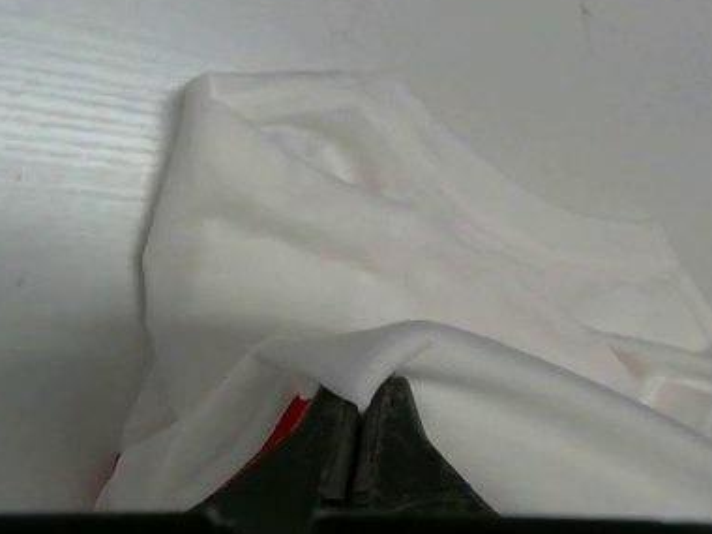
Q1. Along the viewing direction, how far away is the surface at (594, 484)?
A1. Around 16.5 cm.

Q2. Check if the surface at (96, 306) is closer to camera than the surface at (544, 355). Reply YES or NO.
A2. YES.

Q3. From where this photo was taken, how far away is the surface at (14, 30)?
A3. Around 24.2 cm.

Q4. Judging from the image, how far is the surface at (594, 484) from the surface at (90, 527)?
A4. Around 15.2 cm.

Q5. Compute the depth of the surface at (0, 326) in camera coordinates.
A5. Around 24.5 cm.

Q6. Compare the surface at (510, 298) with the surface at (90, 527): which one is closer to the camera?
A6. The surface at (90, 527).

